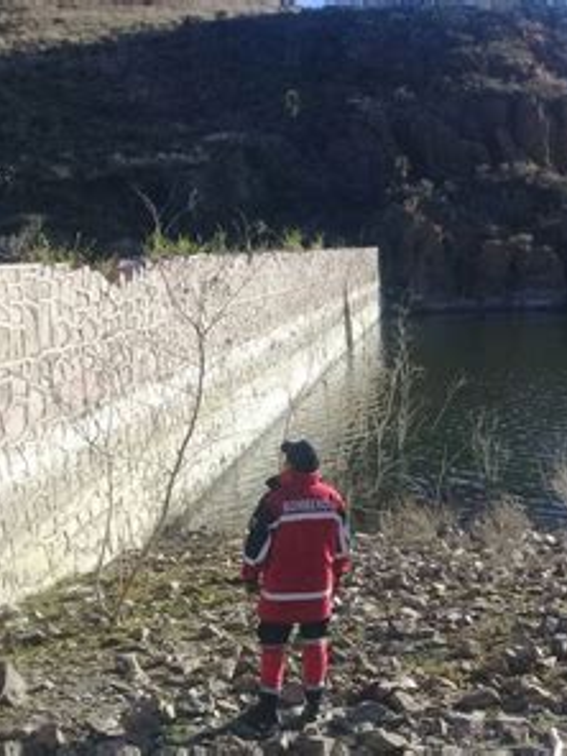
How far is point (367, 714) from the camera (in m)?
7.25
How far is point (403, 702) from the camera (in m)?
7.41
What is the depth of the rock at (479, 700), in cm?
750.4
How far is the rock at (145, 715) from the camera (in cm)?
703.5
